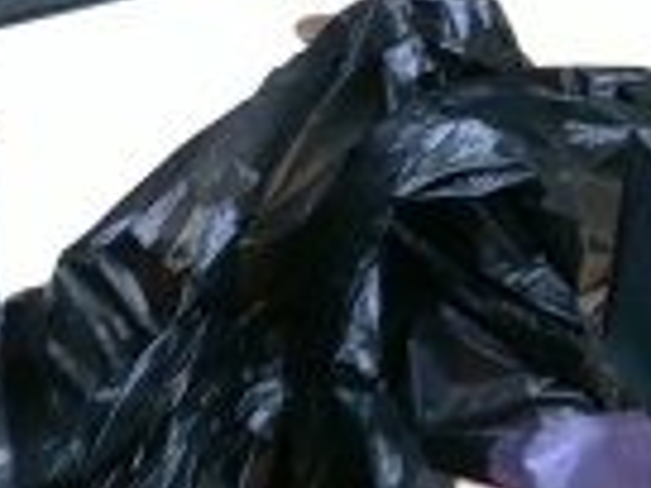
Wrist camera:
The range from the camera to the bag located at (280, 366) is 5.2 inches.
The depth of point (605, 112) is 6.5 inches.
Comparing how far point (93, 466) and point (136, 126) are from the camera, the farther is point (136, 126).
